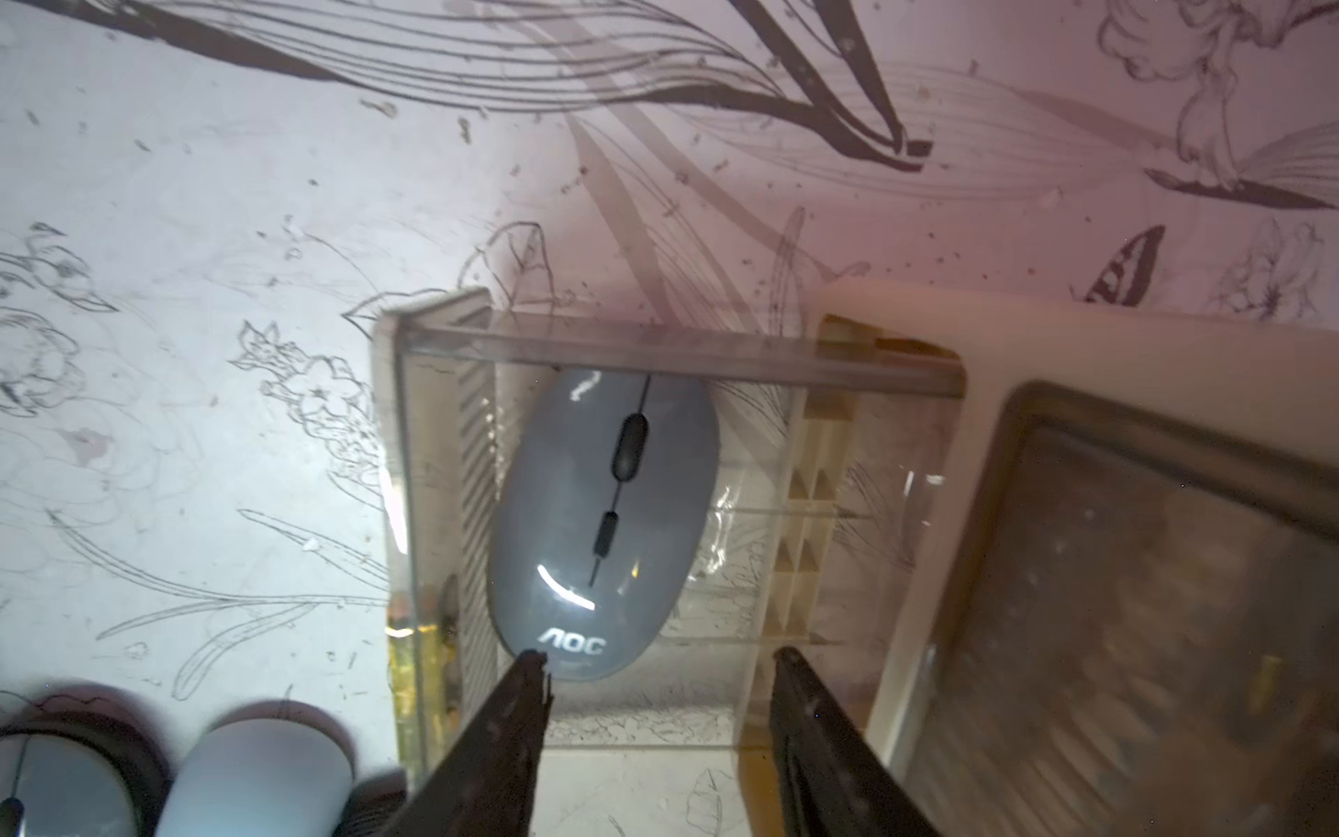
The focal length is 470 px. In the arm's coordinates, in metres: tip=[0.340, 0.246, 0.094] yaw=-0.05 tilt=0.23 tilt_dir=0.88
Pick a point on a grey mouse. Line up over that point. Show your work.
Grey mouse: at (611, 478)
Going straight down, the gripper lands at: (639, 549)
Offset right in the image ≈ -0.008 m
Offset up in the image ≈ 0.022 m
Image right, in the arm's axes = (cos(yaw), sin(yaw)) = (cos(-0.05), sin(-0.05)) = (0.999, -0.050)
Image up, in the arm's axes = (-sin(yaw), cos(yaw)) = (0.050, 0.999)
Move = offset right × image right + offset up × image up = -0.008 × (0.999, -0.050) + 0.022 × (0.050, 0.999) = (-0.007, 0.022) m
Goal = tip + move = (0.340, 0.246) + (-0.007, 0.022) = (0.333, 0.268) m
Length of the move = √((-0.007)² + 0.022²) = 0.023 m
Already lined up (within 0.02 m)? 0.023 ≥ 0.02, so no
